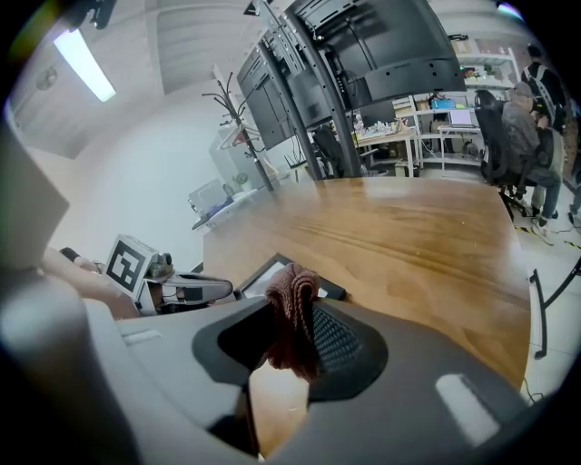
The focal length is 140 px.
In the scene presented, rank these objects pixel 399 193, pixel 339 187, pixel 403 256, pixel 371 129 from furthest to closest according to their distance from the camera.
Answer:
1. pixel 371 129
2. pixel 339 187
3. pixel 399 193
4. pixel 403 256

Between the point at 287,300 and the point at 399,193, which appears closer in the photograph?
the point at 287,300

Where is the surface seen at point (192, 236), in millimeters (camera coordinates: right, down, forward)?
(-1482, 72, 1772)

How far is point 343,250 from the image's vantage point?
21.8 centimetres

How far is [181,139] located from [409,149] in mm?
3036

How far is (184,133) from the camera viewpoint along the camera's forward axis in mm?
1418

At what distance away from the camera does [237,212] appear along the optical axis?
2.553ft

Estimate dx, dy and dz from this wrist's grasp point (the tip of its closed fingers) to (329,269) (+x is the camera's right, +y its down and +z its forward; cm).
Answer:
(6.5, 0.4, 9.2)

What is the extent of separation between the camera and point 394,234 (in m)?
0.194

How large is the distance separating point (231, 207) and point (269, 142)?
0.573m

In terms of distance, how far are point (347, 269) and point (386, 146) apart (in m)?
3.168

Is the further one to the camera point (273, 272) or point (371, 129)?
point (371, 129)

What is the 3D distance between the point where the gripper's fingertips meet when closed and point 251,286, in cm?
14.0

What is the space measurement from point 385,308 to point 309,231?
0.215 m

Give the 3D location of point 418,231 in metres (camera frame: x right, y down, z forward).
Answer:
(0.204, -0.001, 0.175)

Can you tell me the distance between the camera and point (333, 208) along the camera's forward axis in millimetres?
349

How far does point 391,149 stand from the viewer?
2086 millimetres

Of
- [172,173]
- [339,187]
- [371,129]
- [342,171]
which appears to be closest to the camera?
[339,187]

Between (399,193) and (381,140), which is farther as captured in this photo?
(381,140)

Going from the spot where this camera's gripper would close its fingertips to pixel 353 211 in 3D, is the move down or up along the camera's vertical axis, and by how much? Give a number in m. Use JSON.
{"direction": "up", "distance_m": 0.101}

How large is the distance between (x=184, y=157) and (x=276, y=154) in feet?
4.619

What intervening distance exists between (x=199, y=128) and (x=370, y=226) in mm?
2491

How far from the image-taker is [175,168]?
1.477 meters

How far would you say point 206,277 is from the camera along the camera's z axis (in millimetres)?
220

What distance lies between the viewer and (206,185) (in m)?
1.052

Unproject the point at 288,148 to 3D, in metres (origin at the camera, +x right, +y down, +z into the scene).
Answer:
(-0.062, -1.432, 2.142)

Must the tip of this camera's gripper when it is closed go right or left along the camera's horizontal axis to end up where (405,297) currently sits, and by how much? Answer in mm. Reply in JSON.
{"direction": "right", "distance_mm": 133}
